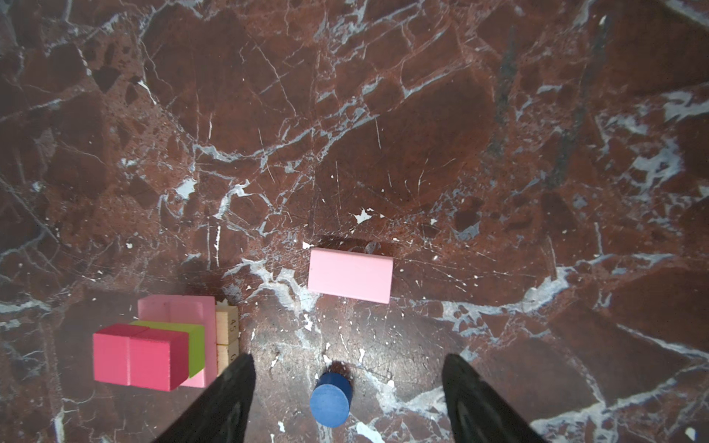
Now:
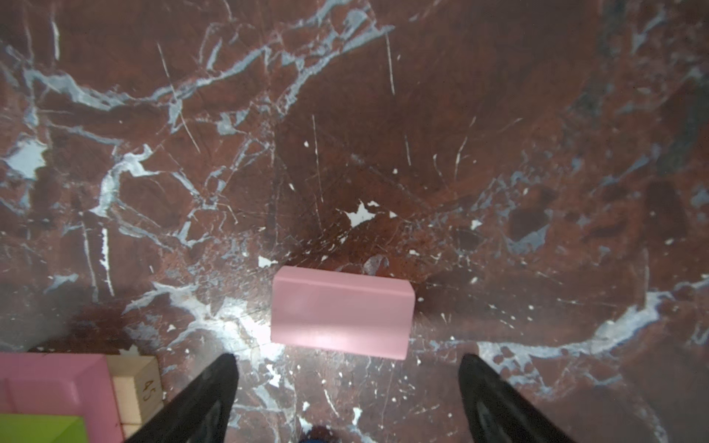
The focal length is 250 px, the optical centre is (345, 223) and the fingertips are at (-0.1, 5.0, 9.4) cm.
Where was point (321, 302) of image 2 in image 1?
[338, 269]
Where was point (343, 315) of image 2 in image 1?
[351, 274]
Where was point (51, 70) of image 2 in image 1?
[205, 144]
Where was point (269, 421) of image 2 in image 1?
[303, 356]
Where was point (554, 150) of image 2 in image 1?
[477, 175]
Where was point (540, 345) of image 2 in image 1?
[486, 305]
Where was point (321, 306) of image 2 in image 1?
[338, 272]
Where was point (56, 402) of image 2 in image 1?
[192, 316]
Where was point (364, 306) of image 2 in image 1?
[363, 268]
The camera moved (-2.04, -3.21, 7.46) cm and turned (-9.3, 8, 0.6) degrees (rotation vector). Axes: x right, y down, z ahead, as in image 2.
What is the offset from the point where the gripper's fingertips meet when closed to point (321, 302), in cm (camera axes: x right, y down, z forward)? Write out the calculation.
Same point in image 1: (338, 269)
Lens distortion: small
Without the rotation = (338, 269) rotated by (9.3, -8, -0.6) degrees = (303, 228)
Shift in y = 228 - 302 = -74 px
Pixels from centre = 228 - 223 = 5 px
Depth = (focal length * move down - pixels from centre * move ahead) / shift = (250 * (-3.21) - 5 * 7.46) / (-74) = (-802.5 - 37.3) / (-74) = -839.8 / (-74) = 11.3 cm
Right of the camera ≈ -1.1 cm
Down from the camera ≈ 3.3 cm
Offset = (right, down, depth) - fingertips = (-1.1, 3.3, 11.3) - (-0.1, 5.0, 9.4) = (-1.0, -1.7, 1.9) cm
Would the fingertips close on that exact spot? no
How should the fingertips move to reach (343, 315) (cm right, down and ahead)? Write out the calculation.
Same point in image 1: (351, 274)
Lens distortion: small
Without the rotation = (351, 274) rotated by (9.3, -8, -0.6) degrees = (316, 233)
Shift in y = 233 - 315 = -82 px
Pixels from centre = 233 - 223 = 10 px
Depth = (focal length * move down - pixels from centre * move ahead) / shift = (250 * (-3.21) - 10 * 7.46) / (-82) = (-802.5 - 74.6) / (-82) = -877.1 / (-82) = 10.7 cm
Right of the camera ≈ -0.1 cm
Down from the camera ≈ 3.7 cm
Offset = (right, down, depth) - fingertips = (-0.1, 3.7, 10.7) - (-0.1, 5.0, 9.4) = (0.0, -1.3, 1.3) cm
Would the fingertips close on that exact spot? no
